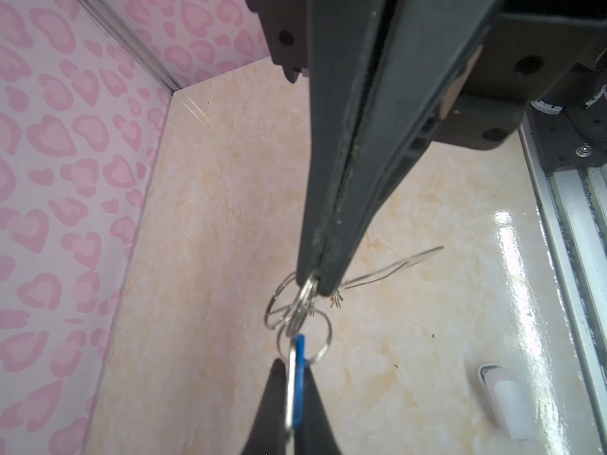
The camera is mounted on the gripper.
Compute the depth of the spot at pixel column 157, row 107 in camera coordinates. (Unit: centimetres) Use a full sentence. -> The range from the camera to the spot at pixel column 157, row 107 is 67.5 cm.
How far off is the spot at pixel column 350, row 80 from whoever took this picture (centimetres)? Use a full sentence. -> The distance from the camera to the spot at pixel column 350, row 80 is 6.2 cm.
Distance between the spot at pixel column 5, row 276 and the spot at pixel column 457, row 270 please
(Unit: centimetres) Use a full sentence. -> Taking depth into account, the spot at pixel column 5, row 276 and the spot at pixel column 457, row 270 are 67.5 cm apart.
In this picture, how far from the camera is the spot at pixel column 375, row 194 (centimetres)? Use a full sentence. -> The camera is separated from the spot at pixel column 375, row 194 by 6.5 cm.
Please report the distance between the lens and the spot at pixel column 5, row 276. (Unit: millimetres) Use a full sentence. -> The estimated depth of the spot at pixel column 5, row 276 from the camera is 380 mm.
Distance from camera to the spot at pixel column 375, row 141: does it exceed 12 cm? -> No.
